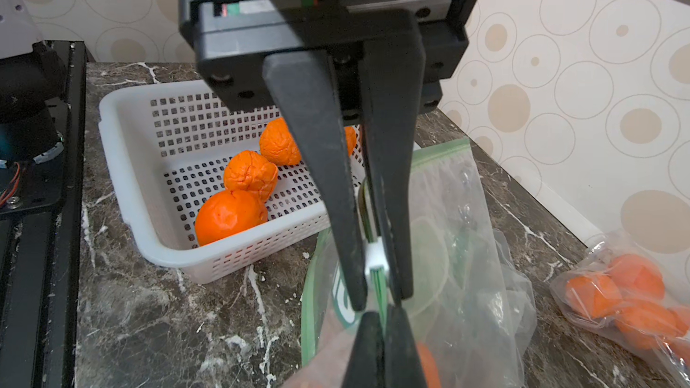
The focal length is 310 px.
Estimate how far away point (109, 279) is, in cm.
32.2
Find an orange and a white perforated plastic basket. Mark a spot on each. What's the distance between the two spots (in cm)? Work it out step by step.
Orange: pixel (249, 174), depth ≈ 39.9 cm
White perforated plastic basket: pixel (172, 135), depth ≈ 43.0 cm
Gap across the image ≈ 13.0 cm
Depth gap = 43.0 - 39.9 = 3.1 cm
Total distance = √(gap across the image² + depth gap²) = √(13.0² + 3.1²) = 13.4 cm
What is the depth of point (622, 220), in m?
0.582
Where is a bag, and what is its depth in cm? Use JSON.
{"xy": [618, 296], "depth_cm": 40.3}
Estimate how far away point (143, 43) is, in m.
0.653
